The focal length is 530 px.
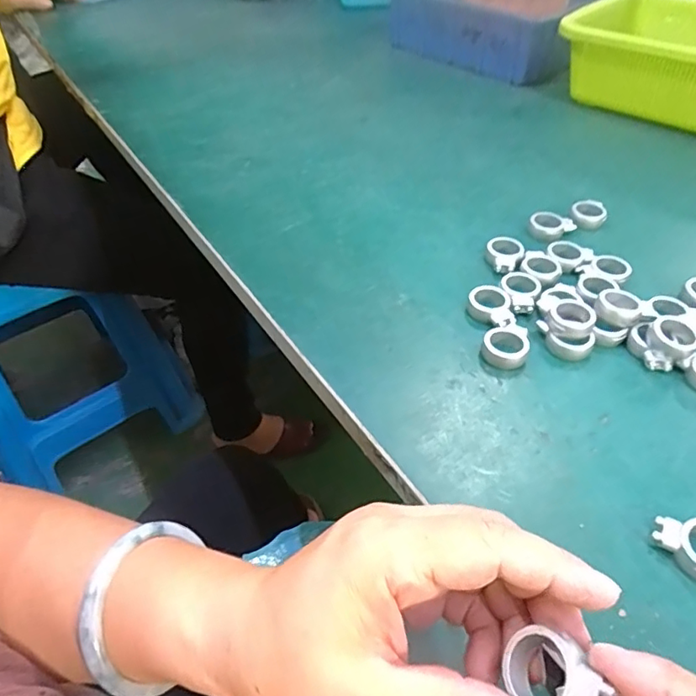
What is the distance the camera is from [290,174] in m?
0.481

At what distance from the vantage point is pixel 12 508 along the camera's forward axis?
0.256m

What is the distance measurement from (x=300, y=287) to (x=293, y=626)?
0.774 ft

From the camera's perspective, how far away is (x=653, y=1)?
2.030 ft

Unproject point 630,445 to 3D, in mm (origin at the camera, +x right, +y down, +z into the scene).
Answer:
(143, 50, 271)

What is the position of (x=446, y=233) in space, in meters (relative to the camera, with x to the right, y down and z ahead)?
(0.075, -0.088, 0.408)

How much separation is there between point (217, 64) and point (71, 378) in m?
0.889

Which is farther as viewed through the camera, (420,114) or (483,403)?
(420,114)

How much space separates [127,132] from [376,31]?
41.1 centimetres

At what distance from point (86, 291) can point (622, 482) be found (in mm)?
786

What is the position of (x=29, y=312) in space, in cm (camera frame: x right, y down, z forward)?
(-50.0, -5.6, 83.9)

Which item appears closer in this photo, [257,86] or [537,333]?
[537,333]

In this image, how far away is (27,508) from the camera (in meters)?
0.258

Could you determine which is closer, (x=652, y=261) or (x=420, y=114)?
(x=652, y=261)

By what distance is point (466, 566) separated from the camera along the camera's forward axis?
162mm

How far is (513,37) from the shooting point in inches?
23.80

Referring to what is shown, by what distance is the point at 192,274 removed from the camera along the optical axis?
821 millimetres

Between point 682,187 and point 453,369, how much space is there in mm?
308

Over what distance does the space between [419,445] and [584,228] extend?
0.795 ft

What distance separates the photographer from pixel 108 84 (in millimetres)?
644

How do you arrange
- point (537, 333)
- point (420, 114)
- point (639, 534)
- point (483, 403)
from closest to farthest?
point (639, 534) → point (483, 403) → point (537, 333) → point (420, 114)

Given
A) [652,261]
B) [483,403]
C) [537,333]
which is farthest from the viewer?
[652,261]

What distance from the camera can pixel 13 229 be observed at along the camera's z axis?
676 millimetres
